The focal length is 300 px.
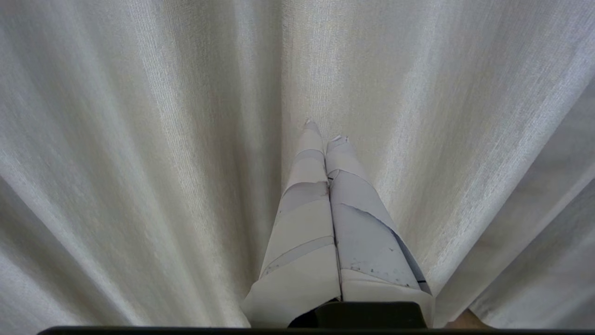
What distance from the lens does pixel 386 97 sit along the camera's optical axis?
0.932 feet

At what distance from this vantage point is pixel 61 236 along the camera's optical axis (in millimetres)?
402

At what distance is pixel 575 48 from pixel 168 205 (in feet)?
1.410

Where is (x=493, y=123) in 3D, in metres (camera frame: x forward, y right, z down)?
(0.294, 0.192, -0.047)

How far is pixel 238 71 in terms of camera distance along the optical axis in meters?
0.268

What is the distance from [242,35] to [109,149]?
19.3 centimetres

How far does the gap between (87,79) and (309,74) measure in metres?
0.204

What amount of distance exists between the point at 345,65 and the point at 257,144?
119mm

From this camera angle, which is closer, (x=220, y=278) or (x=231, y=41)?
(x=231, y=41)

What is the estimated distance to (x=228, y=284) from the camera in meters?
0.465

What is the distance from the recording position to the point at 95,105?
28.9 cm

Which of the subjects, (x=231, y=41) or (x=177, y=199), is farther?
(x=177, y=199)

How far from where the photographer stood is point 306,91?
28.3 centimetres

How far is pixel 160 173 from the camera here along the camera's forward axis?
338 mm

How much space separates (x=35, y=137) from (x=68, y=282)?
0.273m

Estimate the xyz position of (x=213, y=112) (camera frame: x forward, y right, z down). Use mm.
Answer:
(292, -82, -57)

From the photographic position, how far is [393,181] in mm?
344

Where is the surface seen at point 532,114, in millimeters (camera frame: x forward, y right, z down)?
(287, 225, -55)

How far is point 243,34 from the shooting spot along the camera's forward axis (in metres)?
0.248

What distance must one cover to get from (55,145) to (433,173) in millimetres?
409

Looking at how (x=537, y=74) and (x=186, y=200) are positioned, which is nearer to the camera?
(x=537, y=74)
